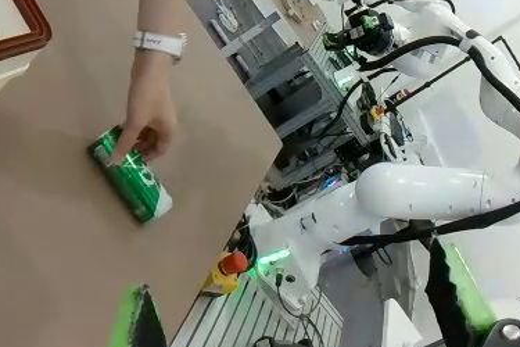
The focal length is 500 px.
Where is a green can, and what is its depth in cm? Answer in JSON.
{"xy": [136, 182], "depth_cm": 64.4}
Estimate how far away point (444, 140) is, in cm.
314.2
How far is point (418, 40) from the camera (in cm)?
109.3
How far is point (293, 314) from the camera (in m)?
1.12
